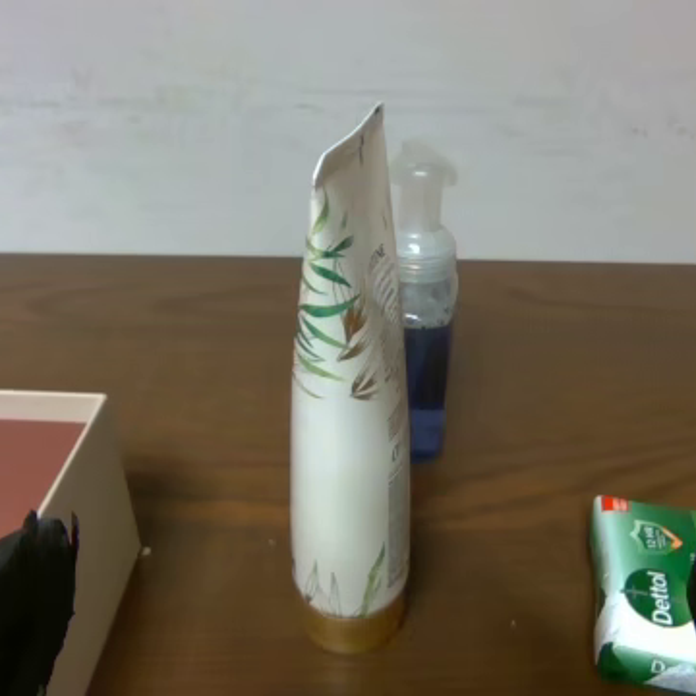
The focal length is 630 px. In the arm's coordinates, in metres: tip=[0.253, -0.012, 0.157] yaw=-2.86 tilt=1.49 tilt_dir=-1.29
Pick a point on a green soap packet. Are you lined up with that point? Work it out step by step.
Green soap packet: pixel (644, 534)
Spot straight below the gripper: below the picture
Gap right in the picture: about 0.121 m
Gap up in the picture: about 0.146 m
Picture right, in the arm's axes = (cos(yaw), sin(yaw)) = (cos(-2.86), sin(-2.86)) = (-0.961, -0.278)
Picture up, in the arm's axes = (-sin(yaw), cos(yaw)) = (0.278, -0.961)
Move = gap right * picture right + gap up * picture up = 0.121 * (-0.961, -0.278) + 0.146 * (0.278, -0.961) = (-0.076, -0.174) m
Goal = tip + move = (0.253, -0.012) + (-0.076, -0.174) = (0.177, -0.186) m
Length of the move = sqrt((-0.076)^2 + (-0.174)^2) = 0.190 m
Lined up (within 0.02 m)? 0.190 >= 0.02, so no
